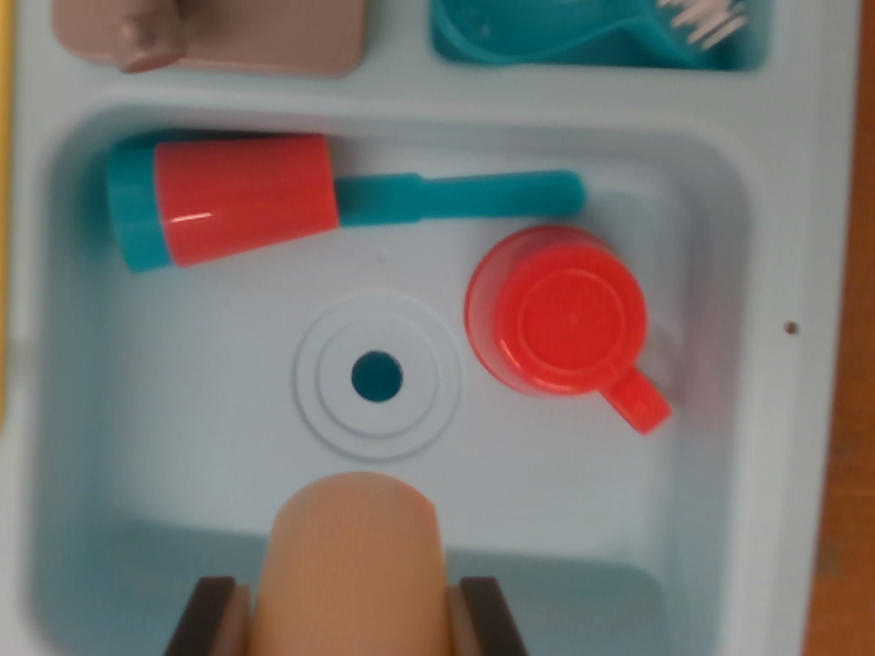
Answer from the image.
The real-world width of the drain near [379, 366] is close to 2.2 inches.
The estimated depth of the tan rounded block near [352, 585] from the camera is 5.5 inches.
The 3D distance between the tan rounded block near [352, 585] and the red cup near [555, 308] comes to 7.0 inches.
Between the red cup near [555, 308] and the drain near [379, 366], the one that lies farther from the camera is the drain.
